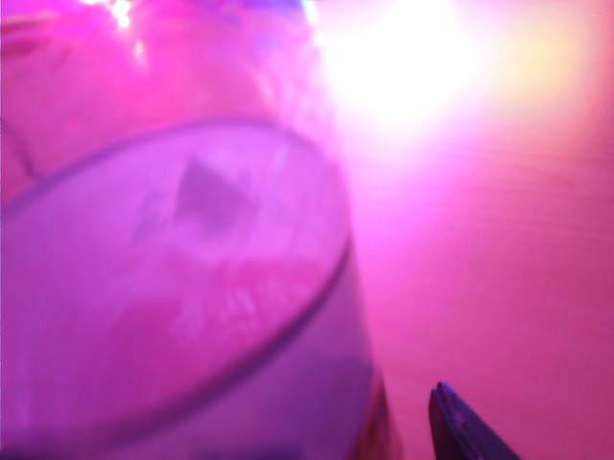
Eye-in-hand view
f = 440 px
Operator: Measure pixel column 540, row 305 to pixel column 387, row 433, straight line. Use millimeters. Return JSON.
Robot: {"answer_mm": 86}
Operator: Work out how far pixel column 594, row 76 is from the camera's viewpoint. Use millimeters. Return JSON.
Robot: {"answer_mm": 316}
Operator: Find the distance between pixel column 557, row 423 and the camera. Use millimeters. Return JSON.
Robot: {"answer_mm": 151}
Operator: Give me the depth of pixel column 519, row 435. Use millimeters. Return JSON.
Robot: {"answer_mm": 150}
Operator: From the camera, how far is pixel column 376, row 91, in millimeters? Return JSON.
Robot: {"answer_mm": 371}
